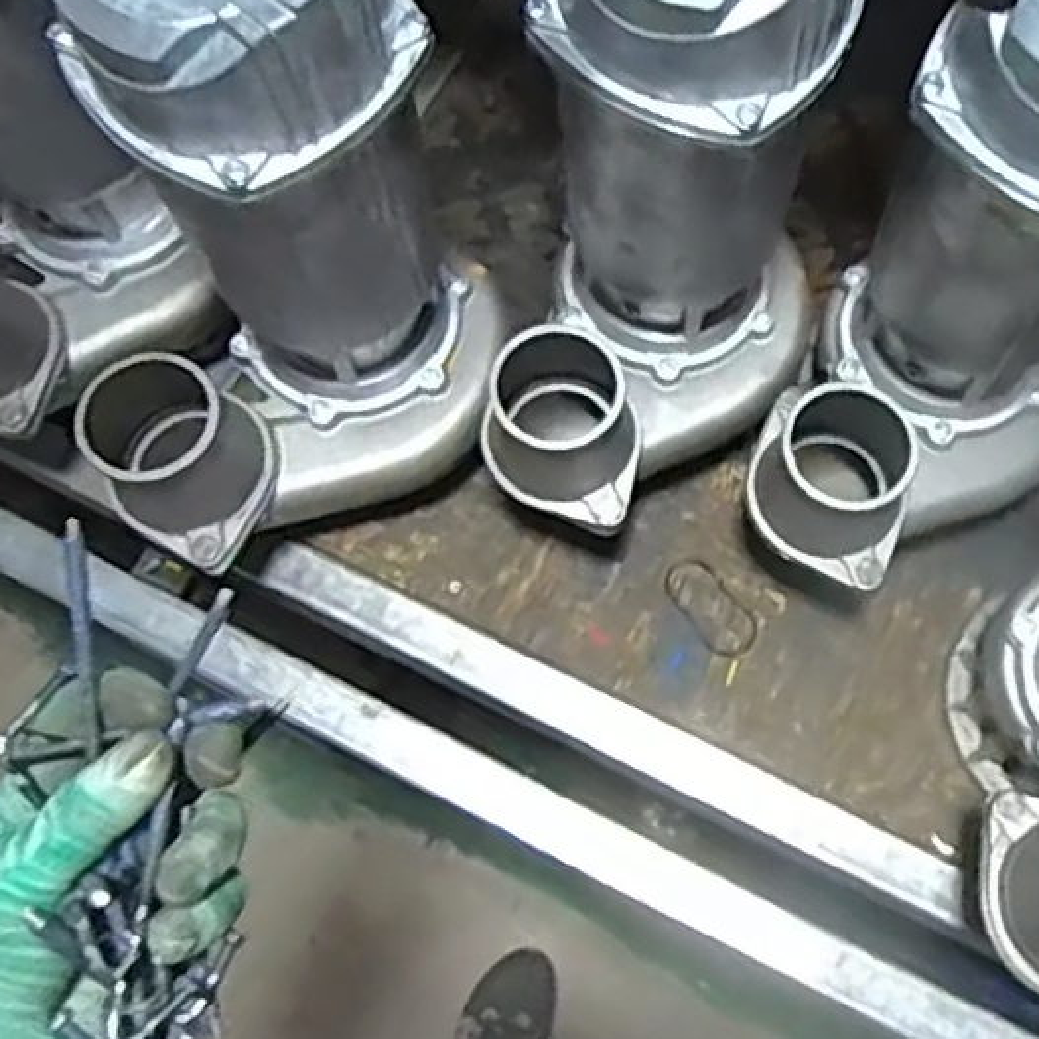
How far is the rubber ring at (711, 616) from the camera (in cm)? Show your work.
Edges: (674, 563), (748, 650)
Actual size ~ 7.3 cm
Size in pixels = sqrt((748 - 674)**2 + (650 - 563)**2) = 114 px
Focal length ~ 1120 px
Distance = focal length * actual size / size in pixels = 1120 * 7.3 / 114 = 71.7 cm
